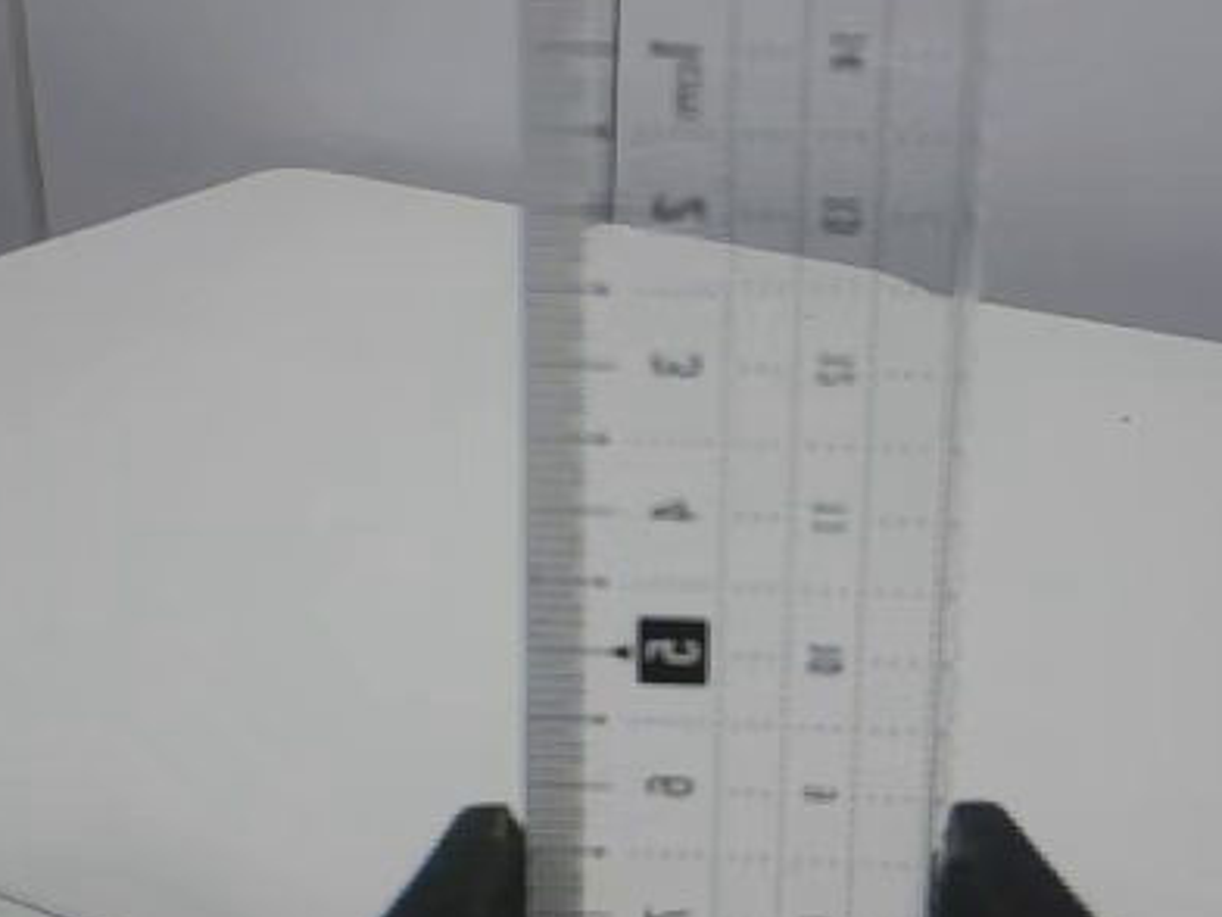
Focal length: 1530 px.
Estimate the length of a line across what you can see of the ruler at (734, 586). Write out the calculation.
Real size ≈ 3.1 cm
Opposite edges: (528, 586), (952, 586)
Size in pixels = 952 − 528 = 424 px
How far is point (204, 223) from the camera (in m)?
0.889
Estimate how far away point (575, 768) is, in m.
0.114
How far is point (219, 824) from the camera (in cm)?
39.8
